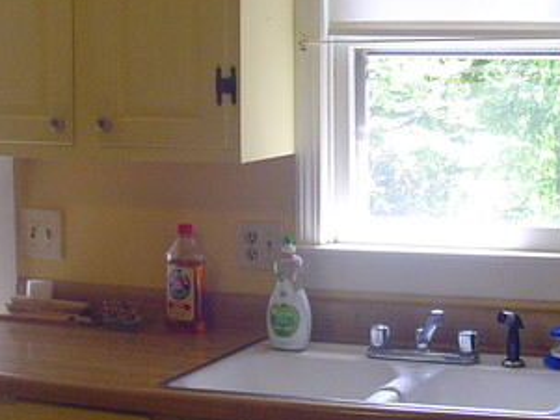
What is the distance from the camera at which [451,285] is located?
121 inches

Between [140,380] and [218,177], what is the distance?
0.69 meters

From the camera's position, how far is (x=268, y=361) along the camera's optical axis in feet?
10.0

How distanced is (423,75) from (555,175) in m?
0.39

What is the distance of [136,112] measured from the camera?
301 cm

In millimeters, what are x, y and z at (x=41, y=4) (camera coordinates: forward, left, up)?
(3083, 522, 453)

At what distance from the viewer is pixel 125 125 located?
3.02 meters

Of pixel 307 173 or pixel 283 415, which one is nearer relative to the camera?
pixel 283 415

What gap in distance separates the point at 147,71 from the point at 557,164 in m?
0.92

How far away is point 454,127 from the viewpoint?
314 centimetres

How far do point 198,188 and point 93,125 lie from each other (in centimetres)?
38

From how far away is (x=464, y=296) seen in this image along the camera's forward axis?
306cm

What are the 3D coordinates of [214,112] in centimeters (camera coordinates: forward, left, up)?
(292, 14, 21)

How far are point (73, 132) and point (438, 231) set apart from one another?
33.5 inches

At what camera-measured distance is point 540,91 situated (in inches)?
120

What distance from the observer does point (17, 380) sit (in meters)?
2.84

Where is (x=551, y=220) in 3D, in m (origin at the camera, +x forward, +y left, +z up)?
(3.05, -0.61, -0.02)

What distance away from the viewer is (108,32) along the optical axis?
9.88 feet

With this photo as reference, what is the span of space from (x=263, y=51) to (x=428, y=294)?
657mm

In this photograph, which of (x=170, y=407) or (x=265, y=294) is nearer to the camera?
(x=170, y=407)
